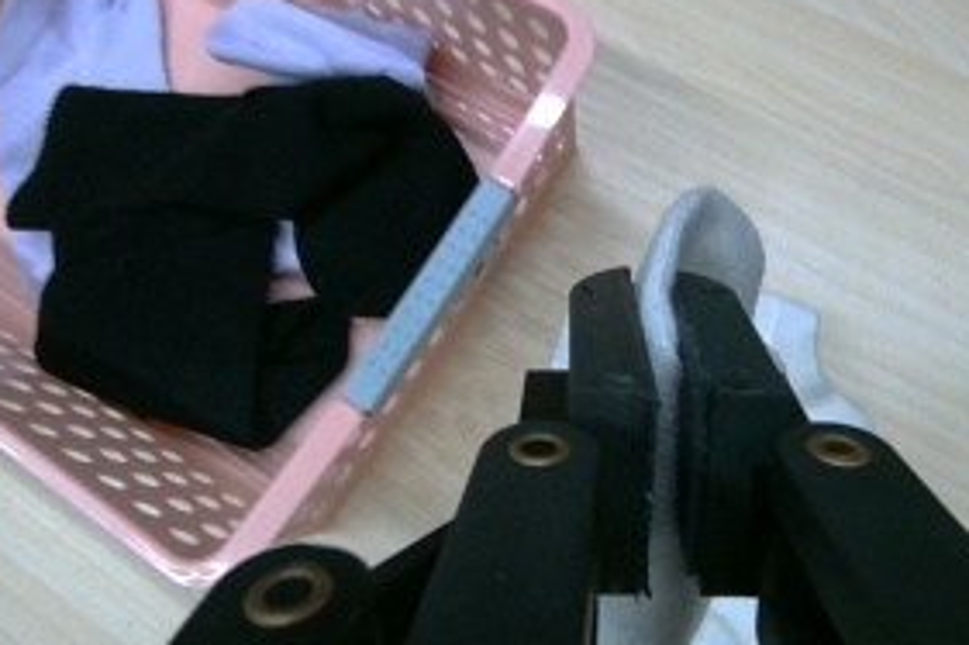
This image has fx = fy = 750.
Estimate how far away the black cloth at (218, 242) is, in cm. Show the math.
True size: about 13.7 cm
Edge pixels: (140, 411), (290, 89)
Size in pixels = sqrt((290 - 140)^2 + (411 - 89)^2) = 355 px
Depth = focal length * true size / size in pixels = 750 * 13.7 / 355 = 28.9 cm
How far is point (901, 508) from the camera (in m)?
0.063
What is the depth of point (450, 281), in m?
0.224
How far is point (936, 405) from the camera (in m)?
0.285
